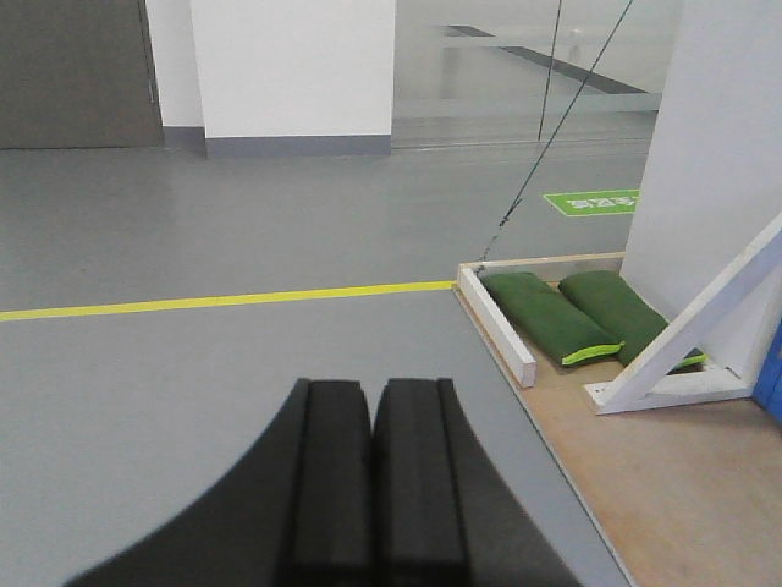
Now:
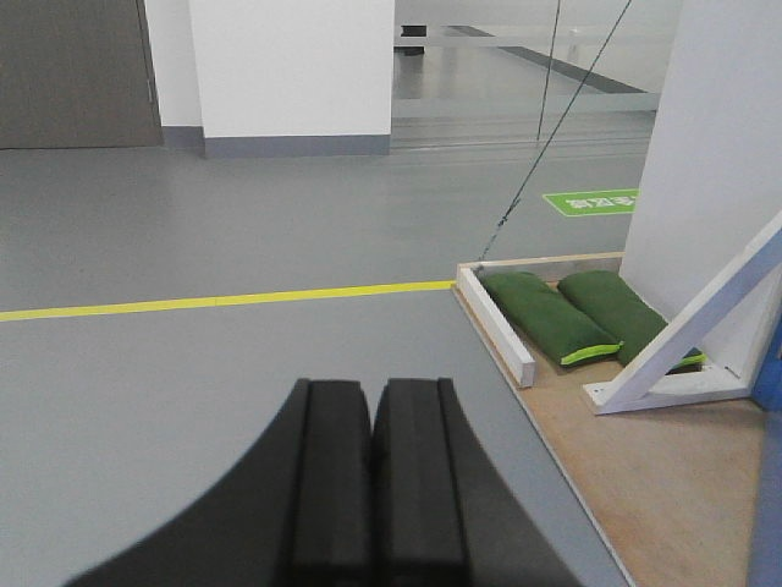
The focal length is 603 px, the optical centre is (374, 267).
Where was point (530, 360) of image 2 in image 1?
[531, 360]
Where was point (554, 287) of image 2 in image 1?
[554, 288]
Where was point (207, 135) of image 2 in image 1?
[208, 135]
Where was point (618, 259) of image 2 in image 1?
[619, 260]
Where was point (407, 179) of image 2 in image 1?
[408, 179]
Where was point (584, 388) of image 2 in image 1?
[585, 388]
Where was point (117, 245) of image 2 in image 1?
[118, 244]
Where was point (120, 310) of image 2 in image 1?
[121, 309]
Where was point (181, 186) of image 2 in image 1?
[182, 186]
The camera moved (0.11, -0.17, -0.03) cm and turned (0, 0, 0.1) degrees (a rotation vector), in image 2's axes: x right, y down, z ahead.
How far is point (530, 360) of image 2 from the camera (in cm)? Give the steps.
In image 1: (531, 360)
Lens distortion: small
Without the rotation = (531, 360) rotated by (0, 0, -0.1) degrees = (531, 360)
Parallax in x = 531 − 530 = 1 px, too small to triangulate
Depth by eye ≈ 144.7 cm
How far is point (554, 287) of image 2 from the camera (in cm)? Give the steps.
In image 1: (554, 288)
Lens distortion: small
Without the rotation = (554, 288) rotated by (0, 0, -0.1) degrees = (554, 288)
Parallax in y = 288 − 287 = 1 px, too small to triangulate
Depth by eye ≈ 189.9 cm
